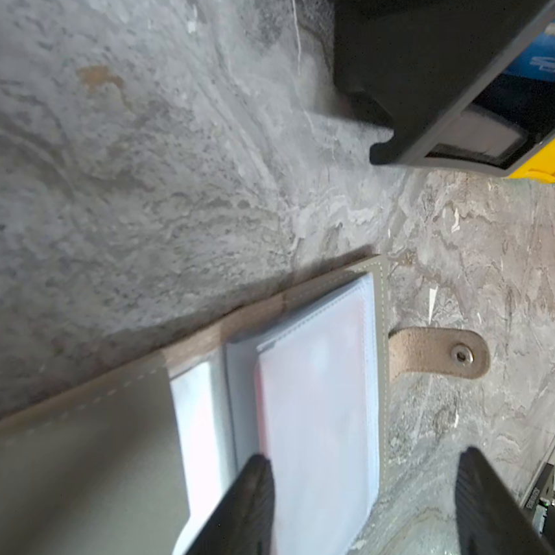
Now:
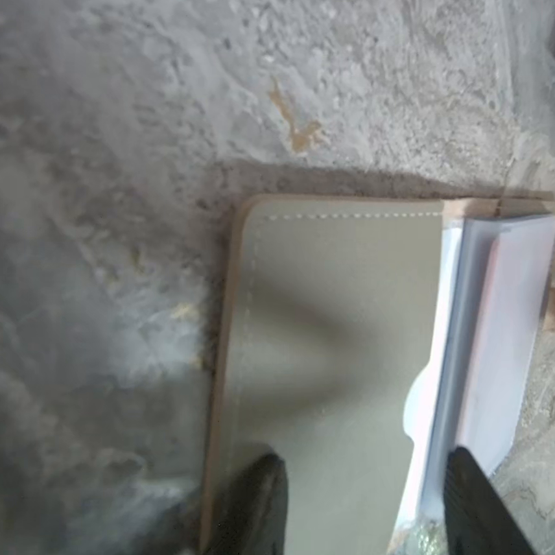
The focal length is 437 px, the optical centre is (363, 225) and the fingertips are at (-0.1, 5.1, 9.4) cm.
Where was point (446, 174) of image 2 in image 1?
[191, 304]
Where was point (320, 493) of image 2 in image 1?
out of view
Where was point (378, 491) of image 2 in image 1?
out of view
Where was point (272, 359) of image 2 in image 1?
out of view
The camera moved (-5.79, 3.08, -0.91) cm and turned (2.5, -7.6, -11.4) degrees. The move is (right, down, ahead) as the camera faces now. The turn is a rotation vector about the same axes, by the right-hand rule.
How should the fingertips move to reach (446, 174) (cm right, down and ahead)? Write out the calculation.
Same point in image 1: (191, 304)
Lens distortion: small
With the camera's turn undone = (191, 304) rotated by (-2.5, 7.6, 11.4) degrees = (240, 291)
Parallax in x = 240 - 446 = -206 px
Pixels from centre = 240 - 363 = -123 px
Depth = (focal length · move right - pixels from centre · move ahead) / parallax = (437 · (-5.79) - (-123) · (-0.91)) / (-206) = (-2530.23 - 111.93) / (-206) = -2642.16 / (-206) = 12.8 cm
Right of the camera = (x - centre x) · depth / focal length = (446 - 363) · 12.8 / 437 = 2.4 cm
Down from the camera = (y - centre y) · depth / focal length = (174 - 225) · 12.8 / 437 = -1.5 cm
From the fingertips = (right, down, depth) - fingertips = (2.4, -1.5, 12.8) - (-0.1, 5.1, 9.4) = (2.5, -6.6, 3.4) cm
Between the fingers? no
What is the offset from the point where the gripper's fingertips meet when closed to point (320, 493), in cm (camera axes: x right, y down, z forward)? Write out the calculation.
Same point in image 1: out of view, so can't triangulate
Depth ≈ 10.6 cm
Right of the camera ≈ -1.0 cm
Down from the camera ≈ 6.1 cm
From the fingertips = (right, down, depth) - fingertips = (-1.0, 6.1, 10.6) - (-0.1, 5.1, 9.4) = (-0.9, 1.0, 1.2) cm
Between the fingers? maybe
